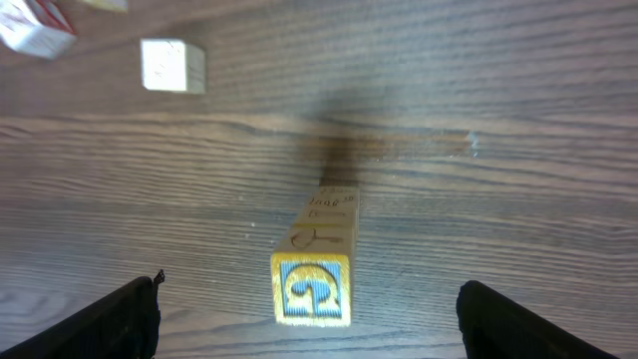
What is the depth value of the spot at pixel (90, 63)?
25.0 centimeters
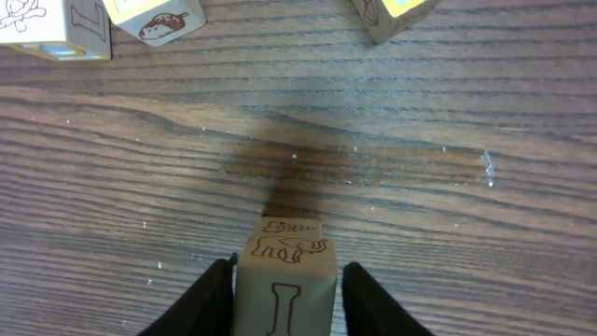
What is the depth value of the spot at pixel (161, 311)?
15.9 centimeters
